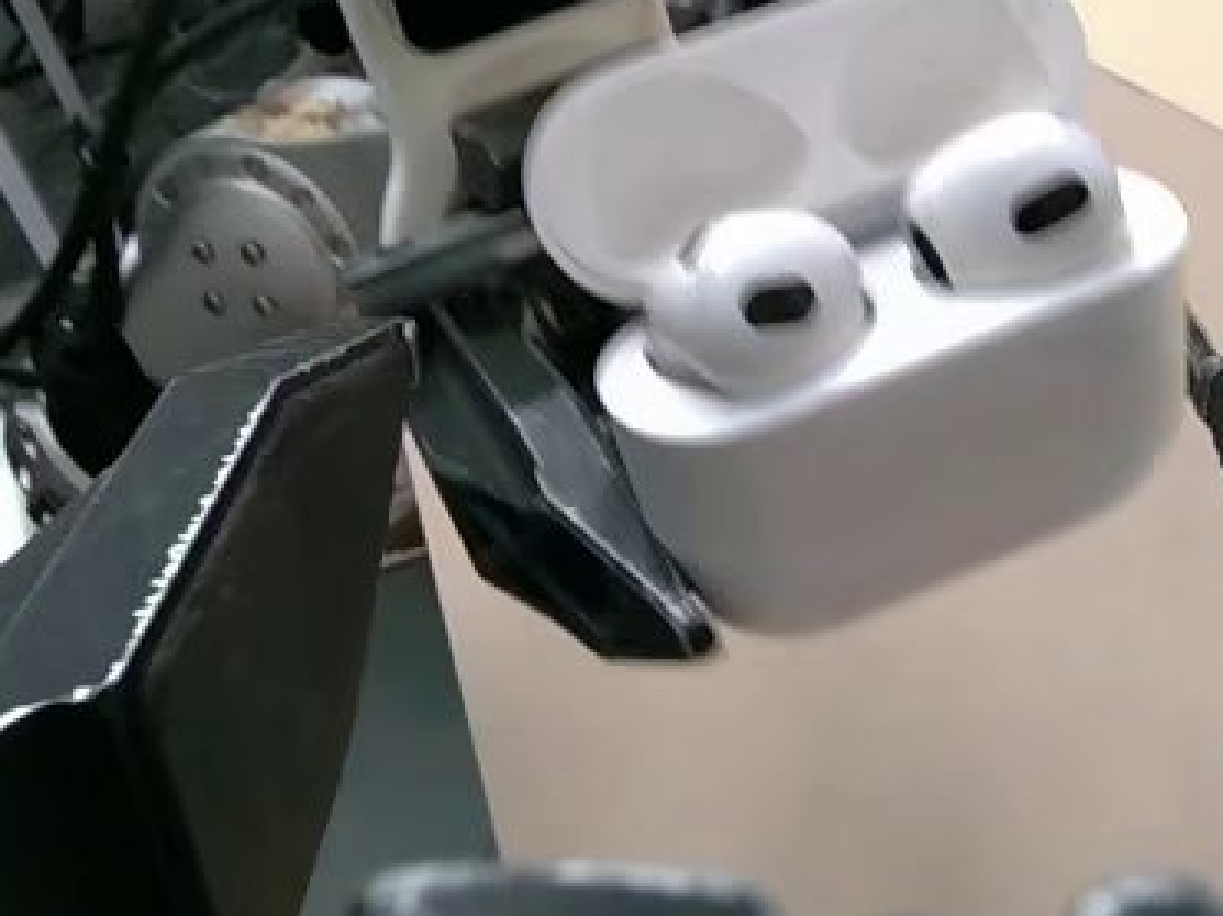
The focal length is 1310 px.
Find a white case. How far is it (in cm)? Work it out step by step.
Location: (984, 420)
Opposite edges: (779, 8), (988, 560)
Apparent size = sqrt((988 - 779)**2 + (560 - 8)**2) = 590 px
Actual size ~ 5.3 cm
Depth = focal length * actual size / apparent size = 1310 * 5.3 / 590 = 11.8 cm
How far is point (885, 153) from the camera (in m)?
0.114
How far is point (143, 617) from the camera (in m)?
0.060
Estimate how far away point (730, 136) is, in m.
0.113
